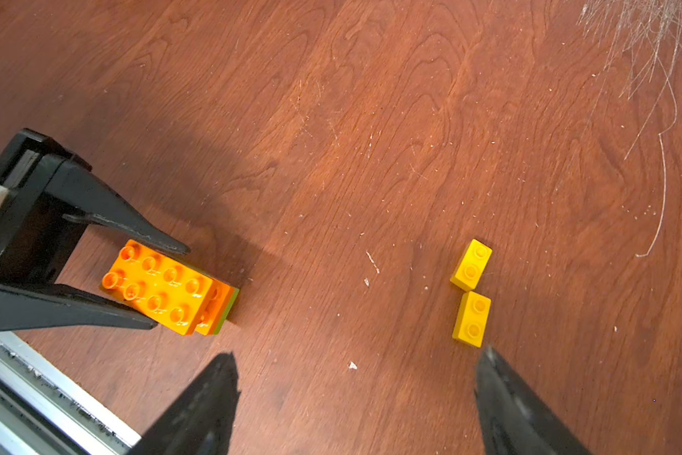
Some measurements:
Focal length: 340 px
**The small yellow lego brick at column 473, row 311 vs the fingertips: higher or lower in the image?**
higher

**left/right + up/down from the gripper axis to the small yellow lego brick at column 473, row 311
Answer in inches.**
3.1 right; 3.8 down

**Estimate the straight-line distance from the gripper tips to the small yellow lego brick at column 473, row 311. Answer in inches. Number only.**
6.6

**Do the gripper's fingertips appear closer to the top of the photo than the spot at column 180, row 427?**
yes

